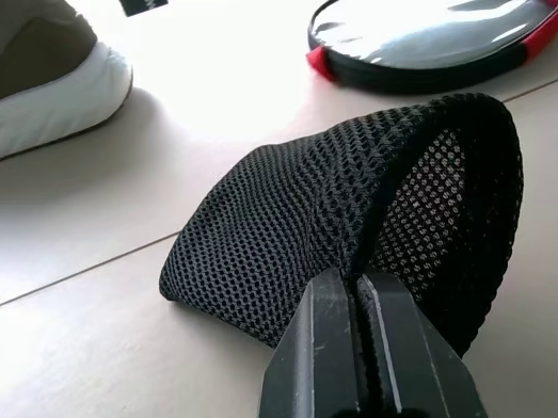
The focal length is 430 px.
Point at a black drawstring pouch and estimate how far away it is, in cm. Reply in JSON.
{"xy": [350, 221], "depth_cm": 9.8}
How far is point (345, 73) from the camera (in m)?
0.305
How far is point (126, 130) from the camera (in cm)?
32.2
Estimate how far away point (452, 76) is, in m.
0.276
